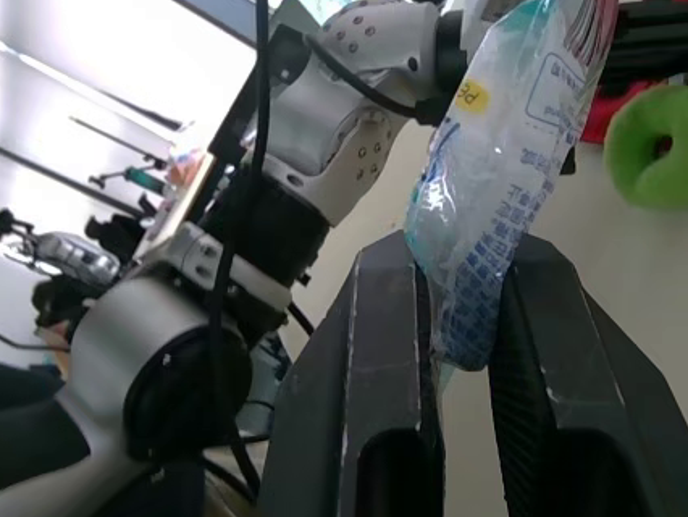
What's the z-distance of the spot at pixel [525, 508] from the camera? 0.066 m
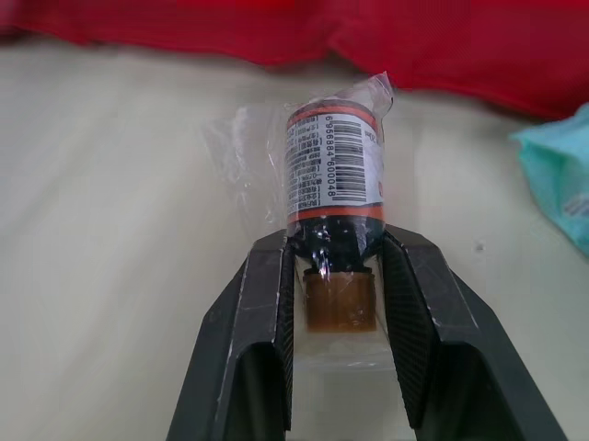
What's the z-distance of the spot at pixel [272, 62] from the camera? 0.159 m
